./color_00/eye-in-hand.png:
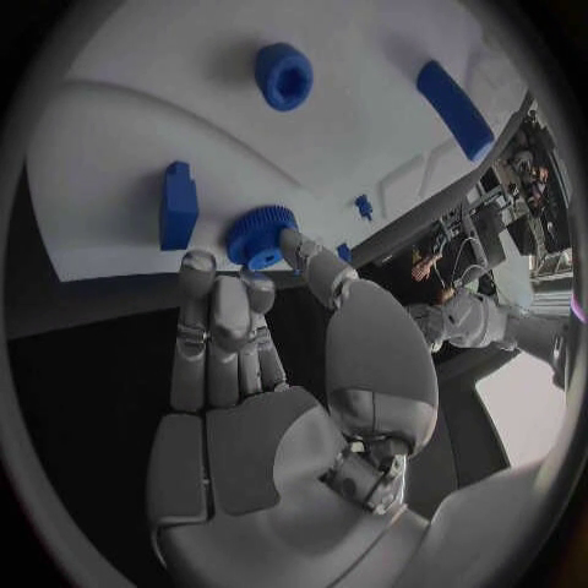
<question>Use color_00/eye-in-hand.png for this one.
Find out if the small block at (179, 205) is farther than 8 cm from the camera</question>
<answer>nope</answer>
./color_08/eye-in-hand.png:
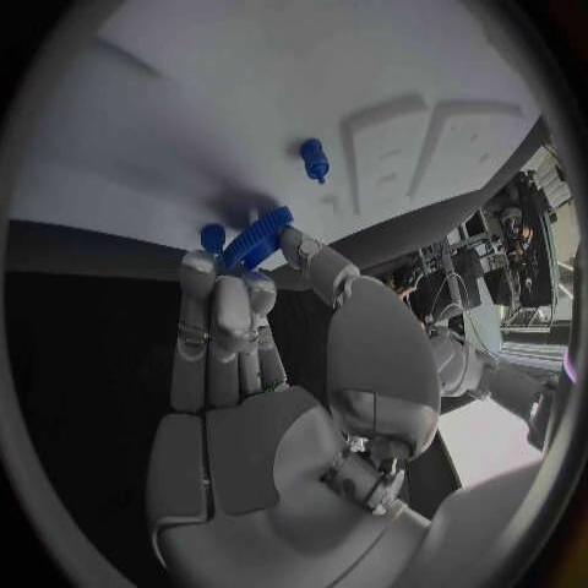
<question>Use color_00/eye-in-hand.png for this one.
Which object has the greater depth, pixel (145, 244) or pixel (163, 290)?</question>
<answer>Pixel (163, 290), I'd say.</answer>
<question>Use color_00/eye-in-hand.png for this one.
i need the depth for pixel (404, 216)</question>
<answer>26.5 cm or so.</answer>
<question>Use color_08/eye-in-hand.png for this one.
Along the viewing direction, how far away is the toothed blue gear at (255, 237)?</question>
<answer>Looks like 11.0 cm.</answer>
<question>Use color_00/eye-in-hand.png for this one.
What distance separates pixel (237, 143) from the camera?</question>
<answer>I'd estimate 6.2 cm.</answer>
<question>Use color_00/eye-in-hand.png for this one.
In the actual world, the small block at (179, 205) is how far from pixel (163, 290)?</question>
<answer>Approximately 14.4 cm.</answer>
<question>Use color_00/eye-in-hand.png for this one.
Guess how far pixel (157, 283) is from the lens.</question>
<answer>13.4 cm from the camera.</answer>
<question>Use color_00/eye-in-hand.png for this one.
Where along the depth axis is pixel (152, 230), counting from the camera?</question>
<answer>Roughly 7.7 cm from the viewpoint.</answer>
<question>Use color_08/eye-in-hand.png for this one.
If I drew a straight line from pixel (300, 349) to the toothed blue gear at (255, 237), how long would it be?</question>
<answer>About 117.2 cm, straight-line.</answer>
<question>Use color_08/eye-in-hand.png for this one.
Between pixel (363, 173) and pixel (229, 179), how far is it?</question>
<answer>They're about 9.3 cm apart.</answer>
